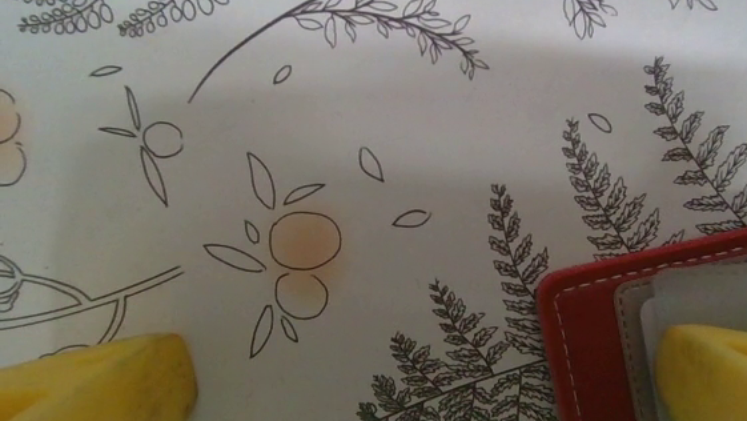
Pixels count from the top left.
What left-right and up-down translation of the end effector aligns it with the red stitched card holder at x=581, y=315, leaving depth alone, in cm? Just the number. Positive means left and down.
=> (-2.6, -0.3)
